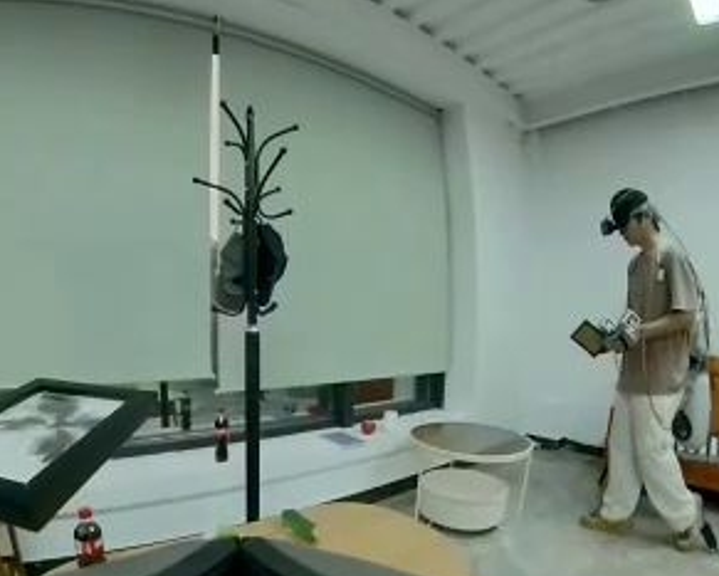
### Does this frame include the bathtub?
No.

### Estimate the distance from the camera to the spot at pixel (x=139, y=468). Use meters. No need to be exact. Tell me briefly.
1.2 metres, roughly.

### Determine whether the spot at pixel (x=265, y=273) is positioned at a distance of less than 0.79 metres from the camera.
No.

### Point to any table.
(x=376, y=537)

